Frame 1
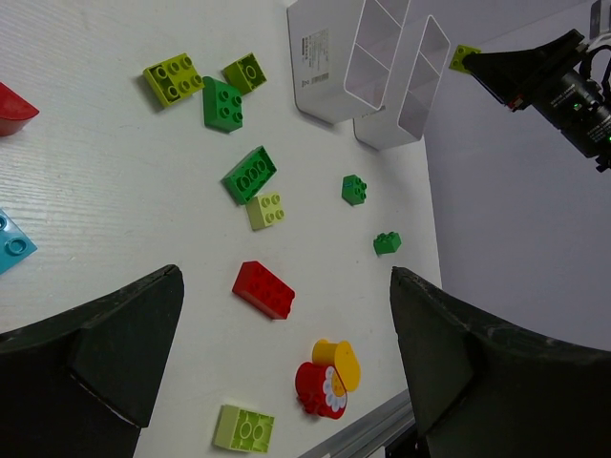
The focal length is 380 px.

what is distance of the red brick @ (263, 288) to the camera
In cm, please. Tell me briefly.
Roughly 35.7 cm.

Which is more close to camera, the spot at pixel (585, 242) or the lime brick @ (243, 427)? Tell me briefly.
The lime brick @ (243, 427), by the look of it.

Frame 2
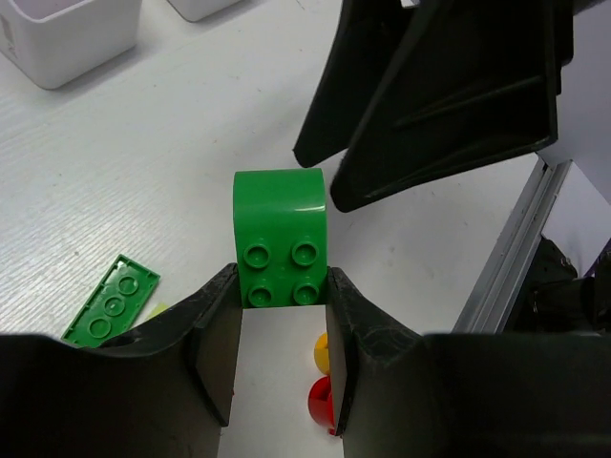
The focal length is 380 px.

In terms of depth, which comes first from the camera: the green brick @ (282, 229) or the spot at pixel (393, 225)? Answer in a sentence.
The green brick @ (282, 229) is closer.

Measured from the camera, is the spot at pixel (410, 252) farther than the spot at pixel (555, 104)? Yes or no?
yes

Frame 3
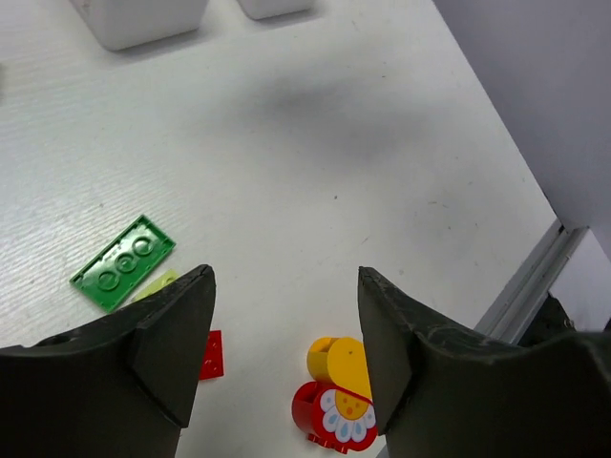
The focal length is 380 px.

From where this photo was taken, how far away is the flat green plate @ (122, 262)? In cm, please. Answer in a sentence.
The depth is 25.7 cm.

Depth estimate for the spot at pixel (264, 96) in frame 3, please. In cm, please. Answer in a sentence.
Its depth is about 35.5 cm.

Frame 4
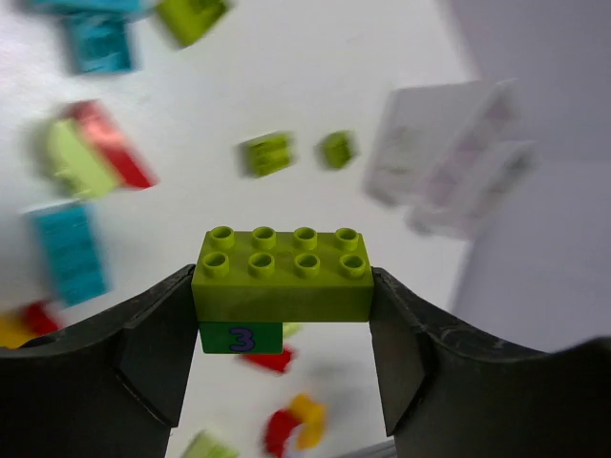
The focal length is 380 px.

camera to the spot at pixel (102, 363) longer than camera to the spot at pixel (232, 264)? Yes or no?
no

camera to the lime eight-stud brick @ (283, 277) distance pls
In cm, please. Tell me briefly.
Roughly 12.9 cm from the viewpoint.

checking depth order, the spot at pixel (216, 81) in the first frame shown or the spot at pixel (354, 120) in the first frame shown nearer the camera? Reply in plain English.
The spot at pixel (216, 81) in the first frame shown, by the look of it.

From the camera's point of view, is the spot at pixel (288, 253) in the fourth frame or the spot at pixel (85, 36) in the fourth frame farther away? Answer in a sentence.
The farther one is the spot at pixel (85, 36) in the fourth frame.

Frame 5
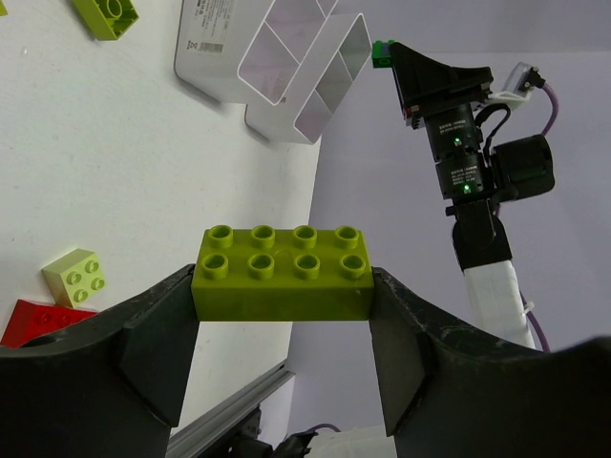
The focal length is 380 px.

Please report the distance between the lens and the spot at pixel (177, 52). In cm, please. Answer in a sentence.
I'd estimate 35.7 cm.

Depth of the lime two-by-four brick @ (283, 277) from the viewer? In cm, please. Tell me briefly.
12.7 cm or so.

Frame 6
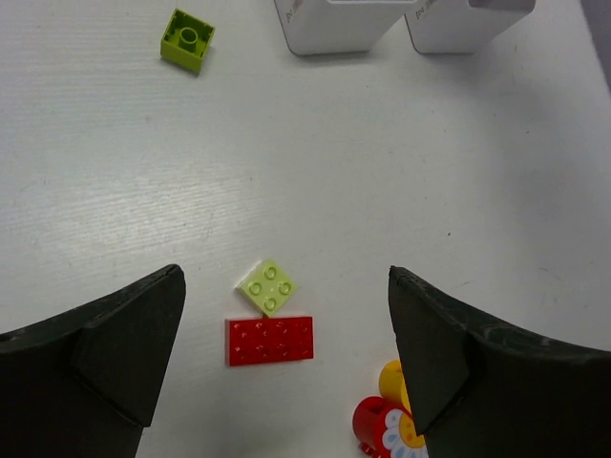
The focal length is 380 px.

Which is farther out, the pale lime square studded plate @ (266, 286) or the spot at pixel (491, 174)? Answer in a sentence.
The spot at pixel (491, 174) is more distant.

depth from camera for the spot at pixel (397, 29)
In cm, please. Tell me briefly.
Approximately 39.0 cm.

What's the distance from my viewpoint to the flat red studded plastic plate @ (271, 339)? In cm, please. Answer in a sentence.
The camera is 27.1 cm from the flat red studded plastic plate @ (271, 339).

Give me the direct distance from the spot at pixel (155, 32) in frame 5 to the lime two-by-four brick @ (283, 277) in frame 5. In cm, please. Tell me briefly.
About 30.6 cm, straight-line.

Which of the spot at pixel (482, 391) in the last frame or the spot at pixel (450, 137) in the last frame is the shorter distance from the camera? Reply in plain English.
The spot at pixel (482, 391) in the last frame, I think.

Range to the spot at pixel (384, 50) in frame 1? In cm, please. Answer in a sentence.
It's about 49.2 cm away.

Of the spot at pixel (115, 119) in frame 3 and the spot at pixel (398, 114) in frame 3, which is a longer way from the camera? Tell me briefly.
Farther: the spot at pixel (398, 114) in frame 3

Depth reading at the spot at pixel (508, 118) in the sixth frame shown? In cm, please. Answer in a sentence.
That's 43.1 cm.

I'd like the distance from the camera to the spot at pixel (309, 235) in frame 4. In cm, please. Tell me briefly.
Maybe 14.9 cm.

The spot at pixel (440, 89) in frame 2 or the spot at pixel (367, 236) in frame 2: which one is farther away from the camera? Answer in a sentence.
It's the spot at pixel (367, 236) in frame 2.

